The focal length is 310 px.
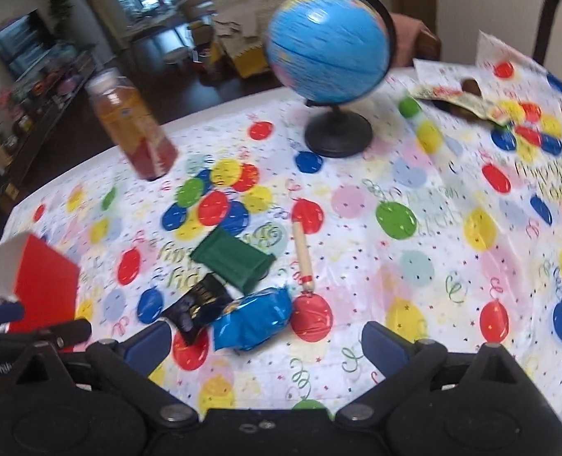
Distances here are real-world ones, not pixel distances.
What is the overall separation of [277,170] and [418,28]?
544 millimetres

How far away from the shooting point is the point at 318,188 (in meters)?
0.366

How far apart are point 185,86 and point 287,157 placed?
2294 millimetres

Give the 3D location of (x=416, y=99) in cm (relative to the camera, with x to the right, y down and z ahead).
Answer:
(21.9, -21.0, 43.0)

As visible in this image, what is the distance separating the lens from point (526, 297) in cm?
23.2

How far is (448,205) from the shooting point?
1.035ft

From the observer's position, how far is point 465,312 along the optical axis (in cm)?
24.8

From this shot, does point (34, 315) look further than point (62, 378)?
Yes

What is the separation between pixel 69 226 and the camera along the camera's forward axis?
445 millimetres

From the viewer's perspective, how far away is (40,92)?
2.310 m

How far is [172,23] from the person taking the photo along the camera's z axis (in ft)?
8.530

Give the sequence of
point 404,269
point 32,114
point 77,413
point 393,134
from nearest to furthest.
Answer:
1. point 77,413
2. point 404,269
3. point 393,134
4. point 32,114

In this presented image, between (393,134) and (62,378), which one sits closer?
(62,378)

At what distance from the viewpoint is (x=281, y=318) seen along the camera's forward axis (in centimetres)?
24.6

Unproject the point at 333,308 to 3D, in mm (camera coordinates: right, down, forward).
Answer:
(50, 76, 282)

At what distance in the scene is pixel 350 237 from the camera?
32.2 cm

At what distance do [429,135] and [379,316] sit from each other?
24.5cm

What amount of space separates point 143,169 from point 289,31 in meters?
0.294

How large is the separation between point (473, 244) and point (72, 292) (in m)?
0.509

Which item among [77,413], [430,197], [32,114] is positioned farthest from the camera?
[32,114]

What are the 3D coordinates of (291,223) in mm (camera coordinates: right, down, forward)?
(12, -6, 348)

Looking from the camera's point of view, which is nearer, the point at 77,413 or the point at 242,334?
the point at 77,413

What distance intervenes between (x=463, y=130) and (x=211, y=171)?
37.5cm
